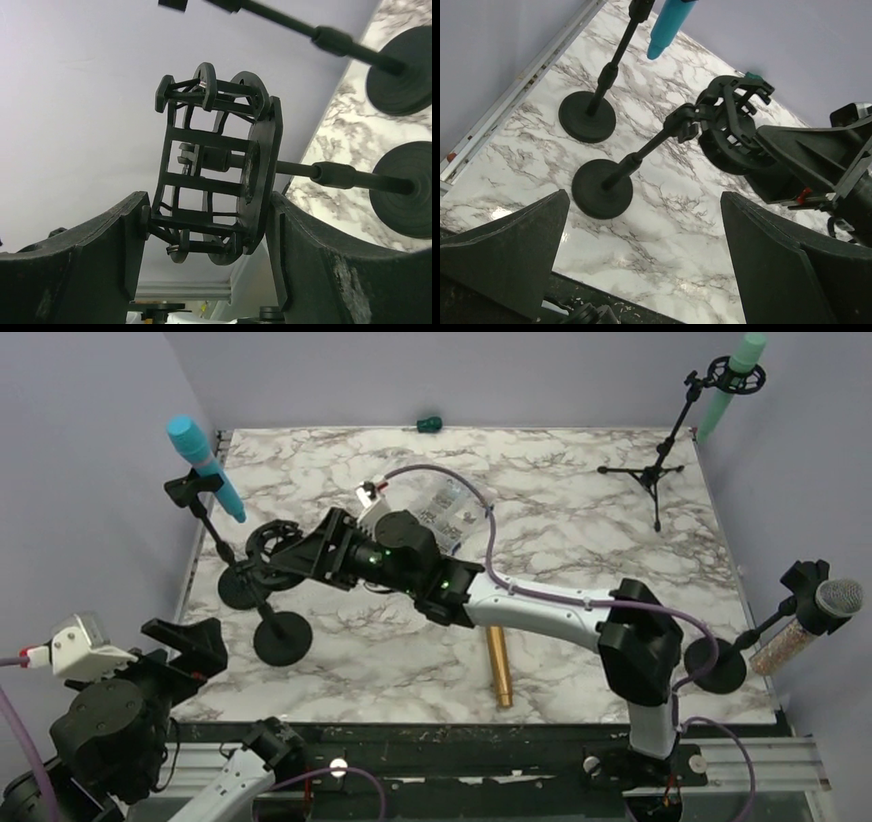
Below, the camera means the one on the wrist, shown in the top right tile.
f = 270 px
What's the forward offset of the short stand seen at (x=632, y=161) from the fingertips along the tool axis?
(1) 11.0 inches
(2) 20.9 inches
(3) 5.8 inches
(4) 39.5 inches
=> 3
Tell me which way, left or right, the TCP should go for the short stand seen at (x=632, y=161).
(1) right
(2) left
=> 2
